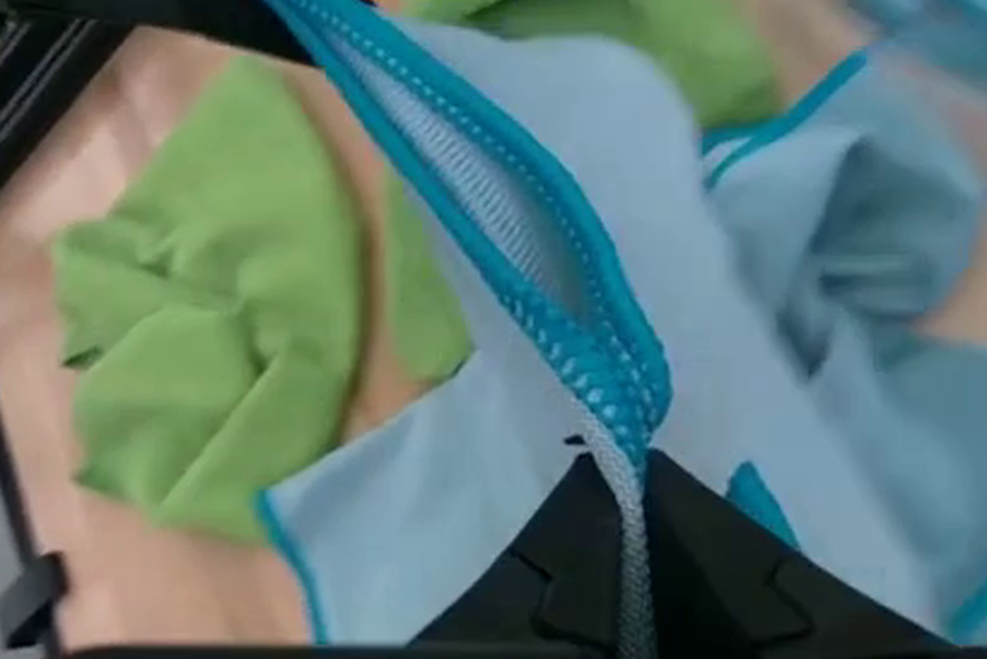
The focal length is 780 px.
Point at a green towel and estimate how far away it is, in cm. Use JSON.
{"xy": [208, 281], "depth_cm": 34.4}
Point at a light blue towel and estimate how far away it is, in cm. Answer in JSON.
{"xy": [761, 252], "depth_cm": 25.5}
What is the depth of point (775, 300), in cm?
25.4
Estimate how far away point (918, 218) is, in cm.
25.0
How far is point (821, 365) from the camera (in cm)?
24.9
